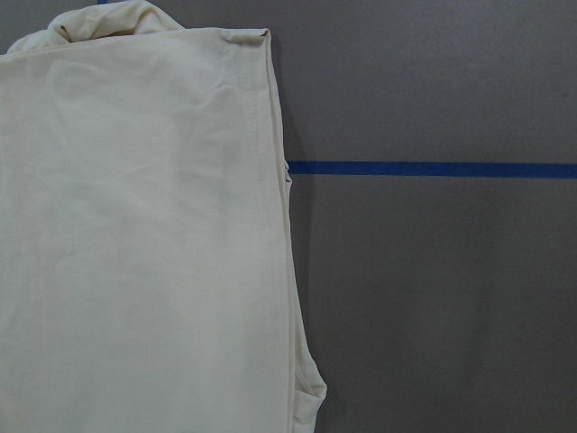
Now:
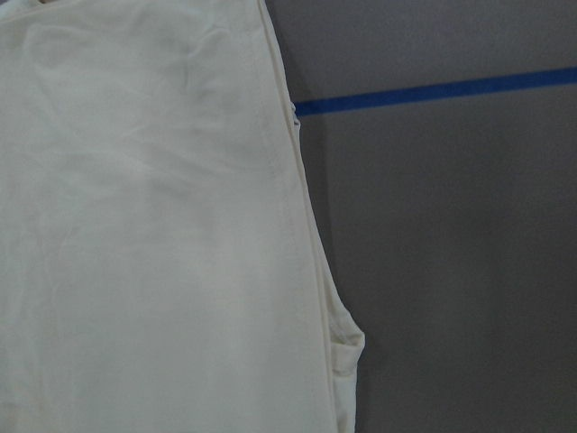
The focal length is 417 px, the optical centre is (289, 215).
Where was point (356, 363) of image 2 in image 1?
[316, 412]
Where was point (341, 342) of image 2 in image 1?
[304, 390]
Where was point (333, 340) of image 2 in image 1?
[297, 388]
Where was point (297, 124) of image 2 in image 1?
[289, 181]
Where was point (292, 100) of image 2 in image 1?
[286, 159]
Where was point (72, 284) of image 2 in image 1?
[63, 302]
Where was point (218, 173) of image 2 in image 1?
[211, 217]
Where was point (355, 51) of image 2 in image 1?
[349, 122]
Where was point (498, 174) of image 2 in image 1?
[467, 253]
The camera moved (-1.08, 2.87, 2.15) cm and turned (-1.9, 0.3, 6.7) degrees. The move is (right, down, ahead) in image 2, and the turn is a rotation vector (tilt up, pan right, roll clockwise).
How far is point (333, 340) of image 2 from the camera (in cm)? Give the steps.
In image 1: (297, 388)
Lens distortion: small
Without the rotation = (297, 388) rotated by (1.9, -0.3, -6.7) degrees = (314, 370)
Parallax in y = 370 - 340 = 30 px
Pixels from centre = 370 - 215 = 155 px
Depth = (focal length × move down - pixels from centre × move ahead) / parallax = (417 × 2.87 - 155 × 2.15) / 30 = (1196.79 - 333.25) / 30 = 863.54 / 30 = 28.8 cm
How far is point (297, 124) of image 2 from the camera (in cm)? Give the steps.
In image 1: (289, 181)
Lens distortion: small
Without the rotation = (289, 181) rotated by (1.9, -0.3, -6.7) degrees = (282, 167)
Parallax in y = 167 - 124 = 43 px
Pixels from centre = 167 - 215 = -48 px
Depth = (focal length × move down - pixels from centre × move ahead) / parallax = (417 × 2.87 - (-48) × 2.15) / 43 = (1196.79 - (-103.2)) / 43 = 1299.99 / 43 = 30.2 cm
